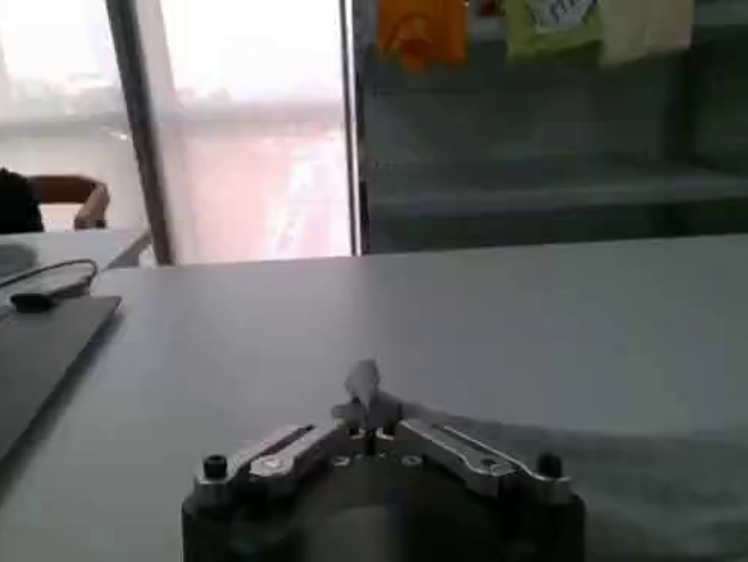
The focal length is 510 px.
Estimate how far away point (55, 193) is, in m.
1.592
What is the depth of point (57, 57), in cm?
160.3
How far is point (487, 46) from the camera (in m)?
1.036
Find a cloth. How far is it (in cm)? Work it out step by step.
Position in the image: (648, 26)
Endpoints: (602, 32), (692, 32)
Size in pixels = 692 - 602 = 90 px
Actual size ≈ 18.9 cm
Distance = focal length * actual size / size in pixels = 510 * 18.9 / 90 = 107.1 cm
